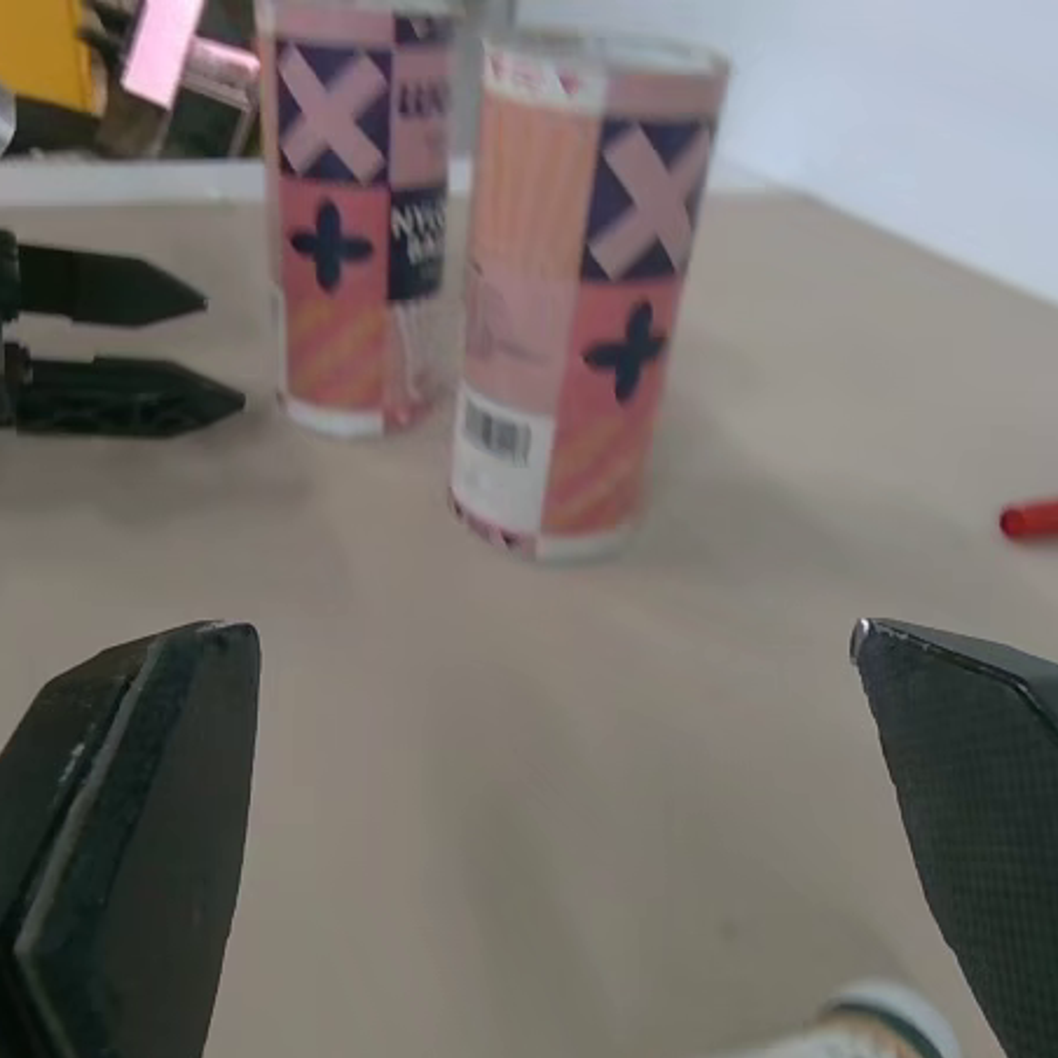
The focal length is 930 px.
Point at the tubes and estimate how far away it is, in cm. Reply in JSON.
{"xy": [588, 291], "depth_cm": 25.2}
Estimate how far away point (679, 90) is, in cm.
22.4
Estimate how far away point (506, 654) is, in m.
0.269
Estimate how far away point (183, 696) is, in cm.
7.4
